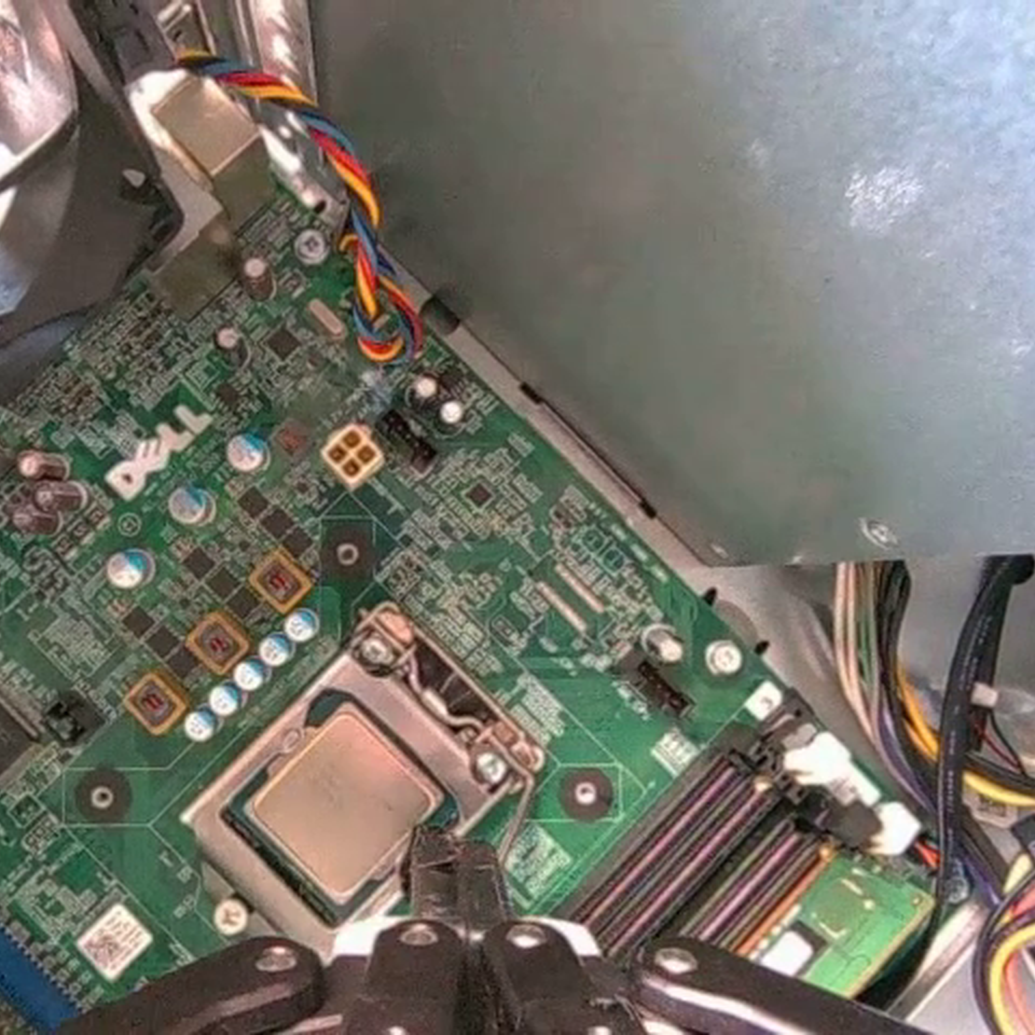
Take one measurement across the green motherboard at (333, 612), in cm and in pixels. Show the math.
Real span ≈ 16.2 cm
Edges: (9, 931), (527, 422)
Apparent span = √((527 − 9)² + (931 − 422)²) = 726 px
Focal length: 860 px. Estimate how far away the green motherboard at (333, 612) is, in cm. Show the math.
Depth = focal length × real span / apparent span = 860 × 16.2 / 726 = 19.2 cm
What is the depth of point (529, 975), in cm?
10.2
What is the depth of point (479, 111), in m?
0.127
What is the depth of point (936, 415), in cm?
9.9
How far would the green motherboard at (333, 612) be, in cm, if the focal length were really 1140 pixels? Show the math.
Depth = focal length × real span / apparent span = 1140 × 16.2 / 726 = 25.4 cm
